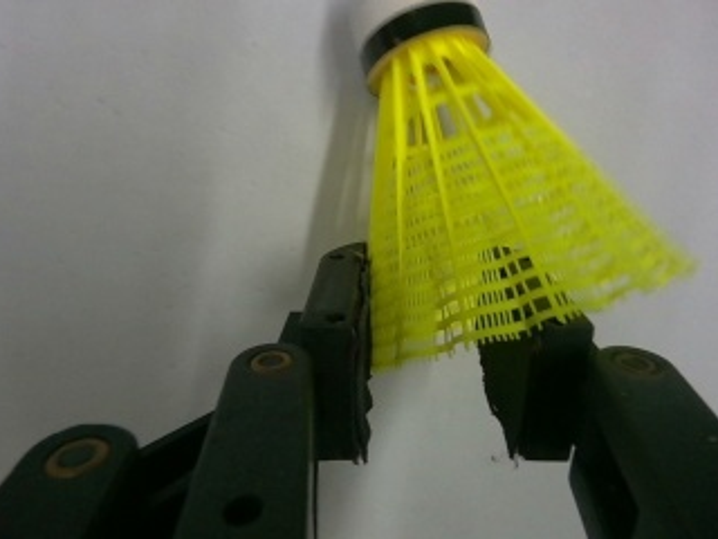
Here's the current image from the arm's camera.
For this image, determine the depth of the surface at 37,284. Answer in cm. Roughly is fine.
11 cm from the camera.
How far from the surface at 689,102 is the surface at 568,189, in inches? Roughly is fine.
Somewhere around 3 in.
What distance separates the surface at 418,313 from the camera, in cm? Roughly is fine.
I'd estimate 8 cm.
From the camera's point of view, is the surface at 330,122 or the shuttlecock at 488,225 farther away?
The surface at 330,122 is further away.
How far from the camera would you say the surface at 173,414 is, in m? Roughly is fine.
That's 0.12 m.
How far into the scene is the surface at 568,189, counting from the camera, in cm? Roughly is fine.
8 cm or so.
